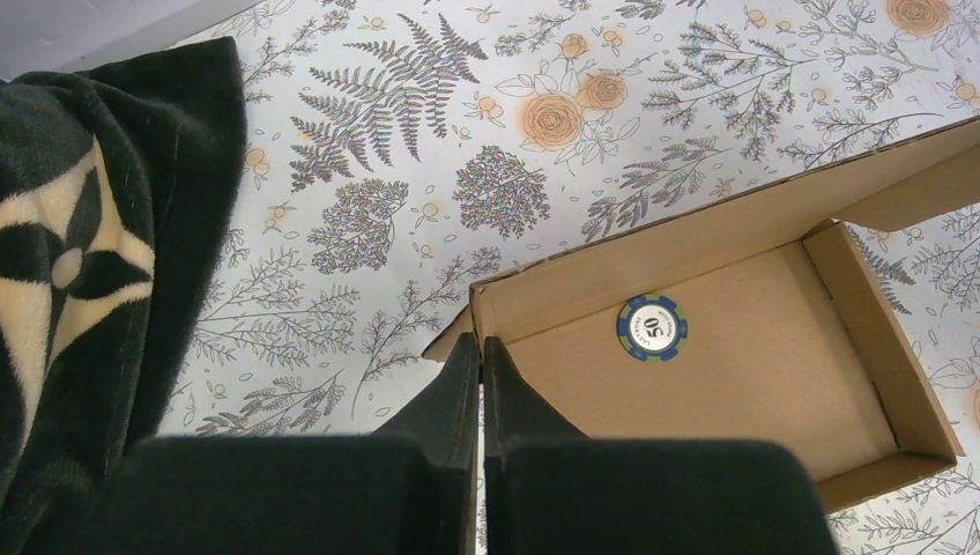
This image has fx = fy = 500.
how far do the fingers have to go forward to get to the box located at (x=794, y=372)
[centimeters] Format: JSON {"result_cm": 6.0}
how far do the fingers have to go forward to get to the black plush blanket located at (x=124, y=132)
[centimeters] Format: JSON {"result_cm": 18.4}
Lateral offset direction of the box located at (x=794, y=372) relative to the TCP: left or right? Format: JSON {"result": "right"}
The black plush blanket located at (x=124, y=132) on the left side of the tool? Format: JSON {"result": true}
